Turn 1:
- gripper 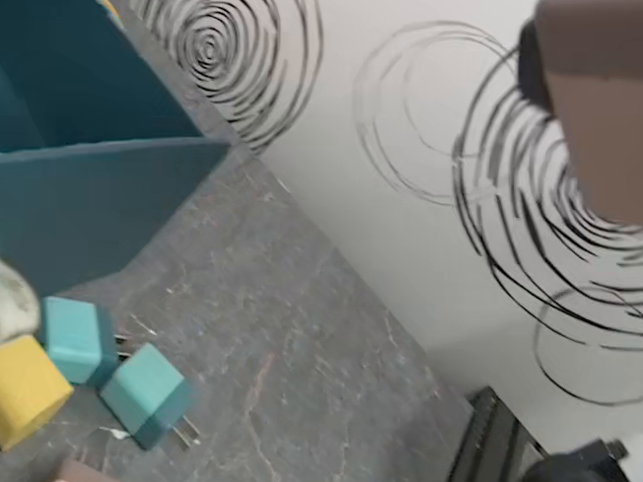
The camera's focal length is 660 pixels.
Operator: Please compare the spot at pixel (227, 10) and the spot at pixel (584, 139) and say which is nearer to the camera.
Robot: spot at pixel (584, 139)
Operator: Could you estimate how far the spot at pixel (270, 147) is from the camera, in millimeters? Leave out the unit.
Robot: 847
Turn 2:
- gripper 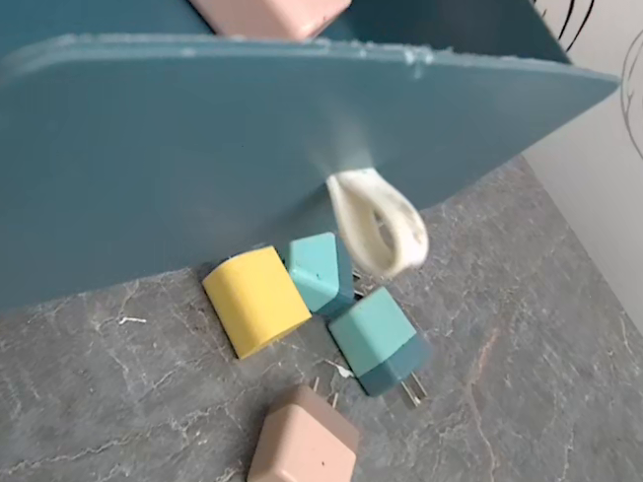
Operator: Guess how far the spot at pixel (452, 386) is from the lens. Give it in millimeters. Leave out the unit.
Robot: 452
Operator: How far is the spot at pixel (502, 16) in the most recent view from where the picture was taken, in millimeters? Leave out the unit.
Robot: 210
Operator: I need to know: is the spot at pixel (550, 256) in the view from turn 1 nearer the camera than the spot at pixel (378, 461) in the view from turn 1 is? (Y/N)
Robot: N
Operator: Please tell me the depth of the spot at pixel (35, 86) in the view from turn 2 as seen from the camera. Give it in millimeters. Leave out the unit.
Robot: 60
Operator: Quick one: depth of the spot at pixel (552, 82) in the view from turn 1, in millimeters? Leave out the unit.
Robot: 129
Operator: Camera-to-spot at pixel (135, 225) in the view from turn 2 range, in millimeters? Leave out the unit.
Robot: 106
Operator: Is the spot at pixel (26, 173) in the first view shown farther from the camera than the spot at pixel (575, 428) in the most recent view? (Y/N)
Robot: N
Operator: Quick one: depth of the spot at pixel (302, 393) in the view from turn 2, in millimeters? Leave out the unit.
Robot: 326
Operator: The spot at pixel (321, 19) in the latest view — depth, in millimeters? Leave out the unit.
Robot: 184
